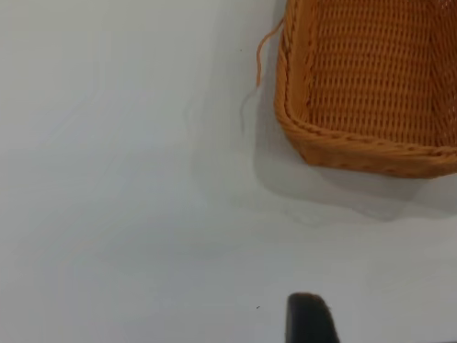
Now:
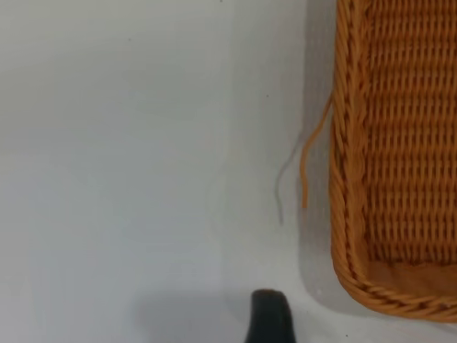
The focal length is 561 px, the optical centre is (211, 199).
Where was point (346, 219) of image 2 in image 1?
[286, 85]
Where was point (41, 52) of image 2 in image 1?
[73, 7]
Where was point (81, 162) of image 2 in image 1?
[91, 79]
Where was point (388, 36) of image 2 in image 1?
[332, 17]
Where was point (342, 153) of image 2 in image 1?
[287, 47]
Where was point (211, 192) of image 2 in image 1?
[190, 107]
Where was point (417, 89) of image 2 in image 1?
[351, 50]
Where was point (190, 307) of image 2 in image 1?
[164, 183]
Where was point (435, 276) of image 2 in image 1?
[355, 162]
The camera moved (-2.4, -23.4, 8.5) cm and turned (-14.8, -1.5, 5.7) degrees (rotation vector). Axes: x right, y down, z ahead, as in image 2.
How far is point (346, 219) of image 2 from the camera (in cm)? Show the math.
Match in image 1: (286, 85)
Lens distortion: small
Without the rotation = (286, 85) rotated by (14.8, 1.5, -5.7) degrees = (288, -87)
Parallax in y = -87 - 219 = -306 px
Pixels from centre = -87 - 199 = -286 px
Depth = (focal length * move down - pixels from centre * move ahead) / parallax = (561 * (-23.4) - (-286) * 8.5) / (-306) = (-13127.4 - (-2431)) / (-306) = -10696.4 / (-306) = 35.0 cm
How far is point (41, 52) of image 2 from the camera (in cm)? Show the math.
Match in image 1: (73, 7)
Lens distortion: small
Without the rotation = (73, 7) rotated by (14.8, 1.5, -5.7) degrees = (43, -156)
Parallax in y = -156 - 52 = -208 px
Pixels from centre = -156 - 199 = -355 px
Depth = (focal length * move down - pixels from centre * move ahead) / parallax = (561 * (-23.4) - (-355) * 8.5) / (-208) = (-13127.4 - (-3017.5)) / (-208) = -10109.9 / (-208) = 48.6 cm
